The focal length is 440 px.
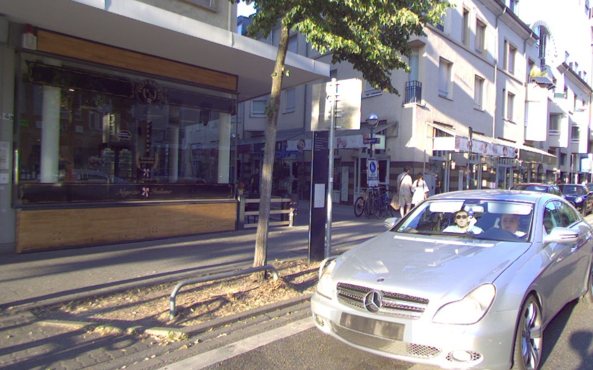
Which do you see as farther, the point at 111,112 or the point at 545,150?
the point at 545,150

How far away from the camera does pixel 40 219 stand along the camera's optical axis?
24.8 ft

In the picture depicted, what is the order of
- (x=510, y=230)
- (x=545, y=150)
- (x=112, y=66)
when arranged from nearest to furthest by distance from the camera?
(x=510, y=230) → (x=112, y=66) → (x=545, y=150)

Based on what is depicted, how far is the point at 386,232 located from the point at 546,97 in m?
28.1

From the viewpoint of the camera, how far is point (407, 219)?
16.2 feet

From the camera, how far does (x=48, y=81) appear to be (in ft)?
24.8

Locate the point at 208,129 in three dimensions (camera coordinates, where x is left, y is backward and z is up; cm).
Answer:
(735, -3709, 451)

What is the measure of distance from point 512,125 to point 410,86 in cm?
1112

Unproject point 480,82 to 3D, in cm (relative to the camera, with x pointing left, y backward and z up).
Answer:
(-958, -2238, 513)

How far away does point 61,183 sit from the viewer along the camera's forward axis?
9591 millimetres

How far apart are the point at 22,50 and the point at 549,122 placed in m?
33.8

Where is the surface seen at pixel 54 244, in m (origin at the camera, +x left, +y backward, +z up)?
(4.16, -7.71, -0.98)

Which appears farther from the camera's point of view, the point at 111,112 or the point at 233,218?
the point at 111,112

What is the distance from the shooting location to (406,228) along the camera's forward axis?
483 centimetres

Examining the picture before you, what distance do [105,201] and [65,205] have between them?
0.68 m

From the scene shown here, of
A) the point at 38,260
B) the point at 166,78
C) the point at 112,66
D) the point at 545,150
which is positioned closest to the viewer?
the point at 38,260

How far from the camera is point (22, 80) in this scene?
24.0 feet

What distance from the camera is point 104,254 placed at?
7.41m

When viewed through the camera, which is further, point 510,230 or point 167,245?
point 167,245

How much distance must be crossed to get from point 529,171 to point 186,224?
27.7 metres

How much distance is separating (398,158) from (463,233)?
1285 centimetres

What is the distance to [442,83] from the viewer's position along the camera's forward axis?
19.1 m

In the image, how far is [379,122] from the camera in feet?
61.5
